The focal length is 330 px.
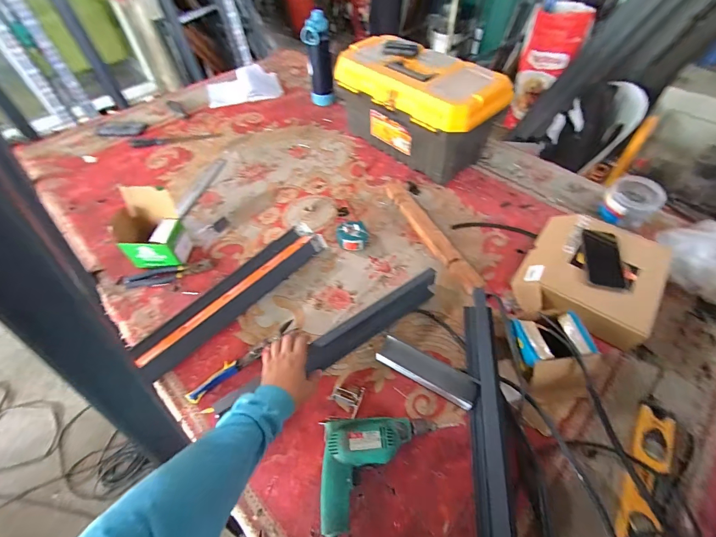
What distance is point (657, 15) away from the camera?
4.020 ft

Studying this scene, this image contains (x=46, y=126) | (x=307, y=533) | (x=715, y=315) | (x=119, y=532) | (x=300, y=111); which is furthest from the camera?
(x=46, y=126)

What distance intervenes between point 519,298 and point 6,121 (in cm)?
277.7

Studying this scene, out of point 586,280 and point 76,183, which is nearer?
point 586,280

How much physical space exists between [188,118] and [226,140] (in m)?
0.21

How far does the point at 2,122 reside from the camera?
6.000 ft

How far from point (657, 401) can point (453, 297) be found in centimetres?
41.1

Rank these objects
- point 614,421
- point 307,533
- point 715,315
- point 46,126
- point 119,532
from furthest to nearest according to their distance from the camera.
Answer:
point 46,126 > point 715,315 > point 614,421 > point 307,533 > point 119,532

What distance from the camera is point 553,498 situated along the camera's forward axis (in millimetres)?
537

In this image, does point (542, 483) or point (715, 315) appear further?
point (715, 315)

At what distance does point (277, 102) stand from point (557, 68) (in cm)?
188.4

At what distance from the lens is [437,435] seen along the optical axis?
1.930ft

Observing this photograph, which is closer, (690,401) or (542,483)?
(542,483)

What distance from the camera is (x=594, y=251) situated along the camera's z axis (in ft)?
2.48

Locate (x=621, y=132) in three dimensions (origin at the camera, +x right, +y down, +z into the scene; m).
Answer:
(1.118, -0.577, 1.390)

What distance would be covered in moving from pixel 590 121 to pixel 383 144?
887 millimetres

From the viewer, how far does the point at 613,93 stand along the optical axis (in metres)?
1.43

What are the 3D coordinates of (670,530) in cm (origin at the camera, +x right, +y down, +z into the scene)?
(46.5, 39.1, 48.8)

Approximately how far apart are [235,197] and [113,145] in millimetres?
551

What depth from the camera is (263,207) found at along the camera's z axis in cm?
96.0

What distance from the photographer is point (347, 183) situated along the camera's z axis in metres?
1.03

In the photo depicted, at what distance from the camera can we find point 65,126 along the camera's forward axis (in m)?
2.10

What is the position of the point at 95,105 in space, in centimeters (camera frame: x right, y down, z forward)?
(-174.1, -108.5, 217.3)
